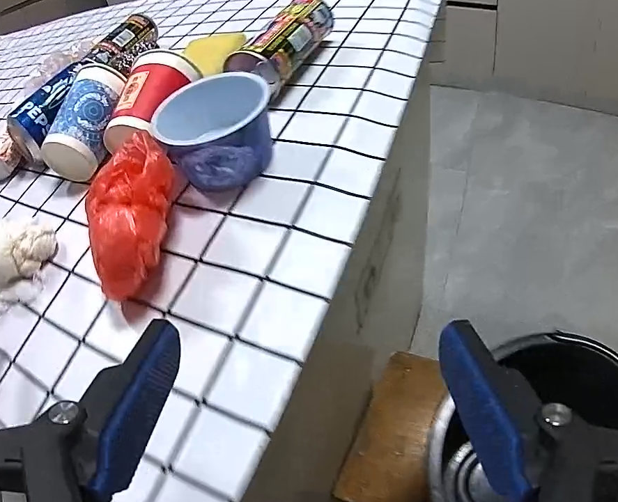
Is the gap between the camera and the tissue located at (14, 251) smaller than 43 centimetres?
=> Yes.
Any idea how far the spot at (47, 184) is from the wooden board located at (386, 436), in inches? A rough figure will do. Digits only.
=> 21
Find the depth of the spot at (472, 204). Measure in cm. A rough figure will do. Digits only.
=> 134
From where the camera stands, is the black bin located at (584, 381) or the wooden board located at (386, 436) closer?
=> black bin
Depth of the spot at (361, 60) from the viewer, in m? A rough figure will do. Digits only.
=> 0.37
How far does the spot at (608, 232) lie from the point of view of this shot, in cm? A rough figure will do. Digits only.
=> 116
